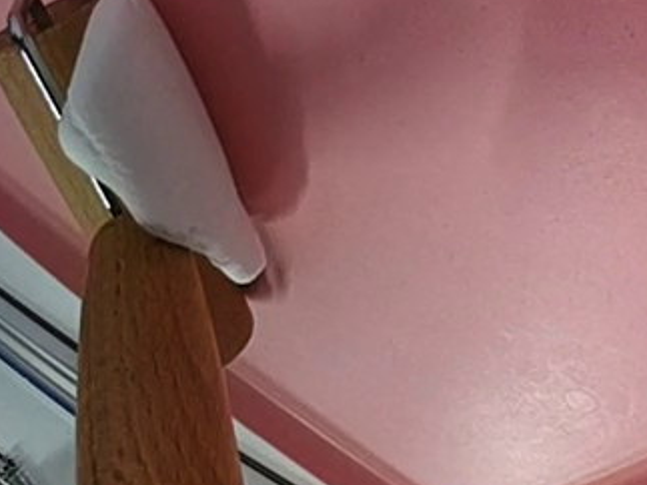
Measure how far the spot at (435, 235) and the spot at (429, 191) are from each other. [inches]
The real-world distance between the spot at (435, 235) and the spot at (429, 191) is approximately 0.5 in.
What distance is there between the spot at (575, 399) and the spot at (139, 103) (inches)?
As the crow flies, the spot at (575, 399) to the spot at (139, 103) is 4.8 in.
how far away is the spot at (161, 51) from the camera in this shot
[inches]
The range from the camera to the spot at (161, 51) is 5.3 in.
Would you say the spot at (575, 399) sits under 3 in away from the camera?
nope
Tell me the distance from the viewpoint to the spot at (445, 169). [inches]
Measured from the camera, the spot at (445, 169) is 5.3 in away.
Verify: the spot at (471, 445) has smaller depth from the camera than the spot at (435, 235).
nope
